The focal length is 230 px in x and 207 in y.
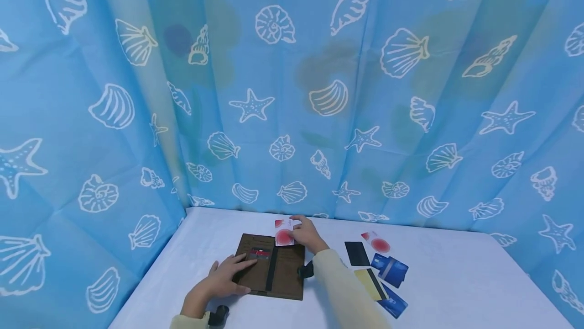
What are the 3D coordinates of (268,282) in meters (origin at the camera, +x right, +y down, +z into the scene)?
(-0.045, 0.322, 0.561)

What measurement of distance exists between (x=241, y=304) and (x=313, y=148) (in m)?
0.45

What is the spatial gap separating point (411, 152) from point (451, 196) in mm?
244

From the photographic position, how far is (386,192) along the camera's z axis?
669 millimetres

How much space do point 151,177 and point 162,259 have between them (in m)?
0.25

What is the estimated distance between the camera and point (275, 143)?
0.62 m

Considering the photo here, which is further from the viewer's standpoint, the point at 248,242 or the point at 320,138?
the point at 248,242

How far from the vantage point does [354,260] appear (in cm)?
62.7

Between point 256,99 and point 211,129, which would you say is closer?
point 256,99

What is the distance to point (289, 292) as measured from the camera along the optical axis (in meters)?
0.54

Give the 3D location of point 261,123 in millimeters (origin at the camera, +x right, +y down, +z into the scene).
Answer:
(-67, -120, 586)

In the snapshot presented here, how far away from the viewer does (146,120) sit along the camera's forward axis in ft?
1.78

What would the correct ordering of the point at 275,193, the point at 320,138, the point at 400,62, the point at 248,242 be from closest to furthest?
the point at 400,62 → the point at 320,138 → the point at 248,242 → the point at 275,193

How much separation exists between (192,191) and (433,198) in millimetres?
769

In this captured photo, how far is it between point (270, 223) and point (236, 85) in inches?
18.41

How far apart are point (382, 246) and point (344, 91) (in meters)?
0.50

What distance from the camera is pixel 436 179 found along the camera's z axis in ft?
2.15

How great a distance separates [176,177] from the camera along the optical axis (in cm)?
73.6

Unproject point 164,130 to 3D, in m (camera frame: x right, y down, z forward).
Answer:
(-0.349, -0.111, 0.645)

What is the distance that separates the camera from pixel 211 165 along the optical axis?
689 mm

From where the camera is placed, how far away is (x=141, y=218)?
0.56 meters

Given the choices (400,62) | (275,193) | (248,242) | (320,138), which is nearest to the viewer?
(400,62)

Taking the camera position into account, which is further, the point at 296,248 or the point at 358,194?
the point at 358,194
